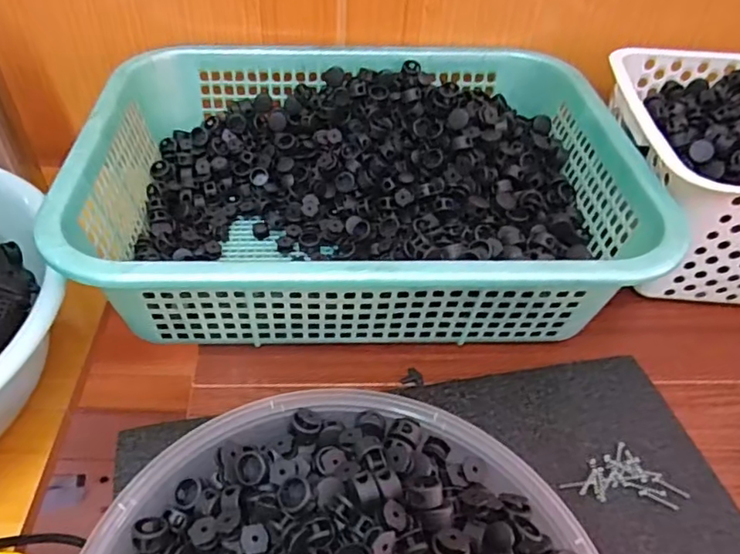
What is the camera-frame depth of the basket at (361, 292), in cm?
44.8
